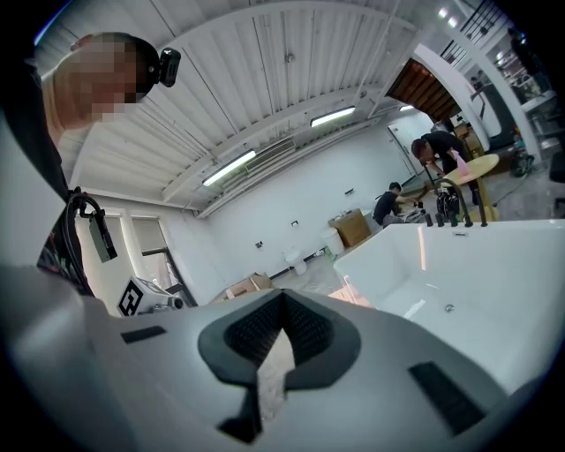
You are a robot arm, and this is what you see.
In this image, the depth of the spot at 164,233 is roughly 214cm.
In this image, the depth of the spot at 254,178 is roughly 301cm.
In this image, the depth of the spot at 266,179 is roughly 348cm.
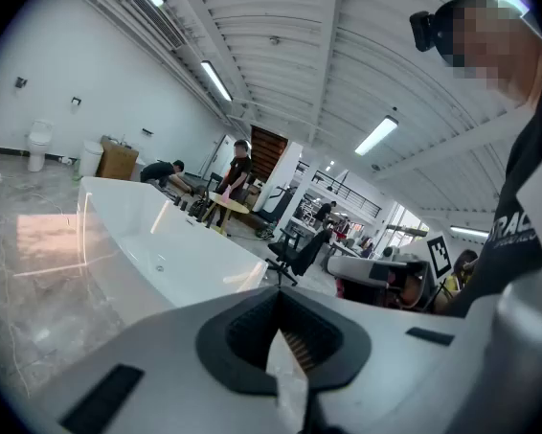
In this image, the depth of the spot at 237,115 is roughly 370cm.
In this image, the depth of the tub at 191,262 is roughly 106cm.
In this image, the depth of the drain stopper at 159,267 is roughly 100cm.
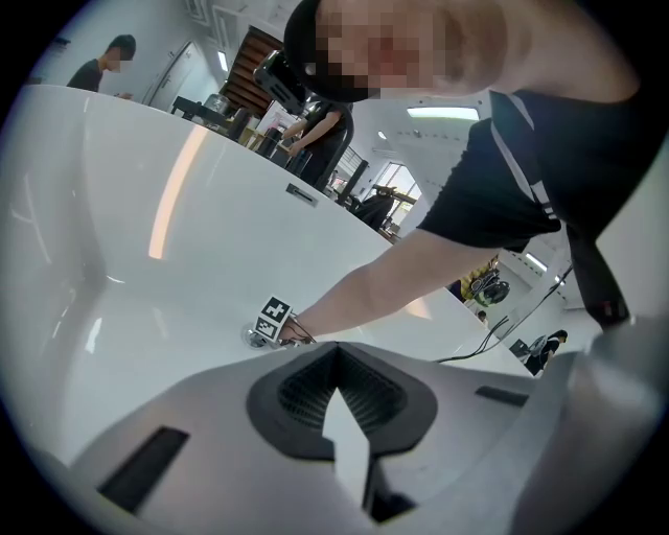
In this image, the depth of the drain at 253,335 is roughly 46cm.
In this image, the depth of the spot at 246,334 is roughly 45cm.
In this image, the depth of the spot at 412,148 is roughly 306cm.
